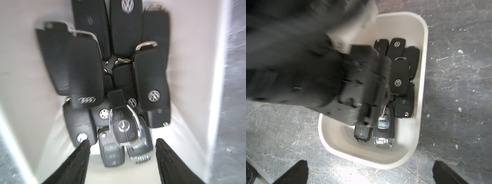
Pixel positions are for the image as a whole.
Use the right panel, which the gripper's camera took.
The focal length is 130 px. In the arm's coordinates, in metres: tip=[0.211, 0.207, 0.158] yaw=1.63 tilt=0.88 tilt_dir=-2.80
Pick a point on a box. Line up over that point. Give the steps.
Box: pixel (422, 73)
Where the gripper would land: (399, 155)
Error right in the image ≈ 0.049 m
Error up in the image ≈ 0.106 m
Image right, in the arm's axes = (cos(yaw), sin(yaw)) = (cos(1.63), sin(1.63)) = (-0.059, 0.998)
Image up, in the arm's axes = (-sin(yaw), cos(yaw)) = (-0.998, -0.059)
Move = error right × image right + error up × image up = 0.049 × (-0.059, 0.998) + 0.106 × (-0.998, -0.059) = (-0.109, 0.043) m
Target = tip + move = (0.211, 0.207) + (-0.109, 0.043) = (0.102, 0.250) m
Length of the move = √((-0.109)² + 0.043²) = 0.117 m
Lined up to begin with (within 0.02 m)? 0.117 ≥ 0.02, so no
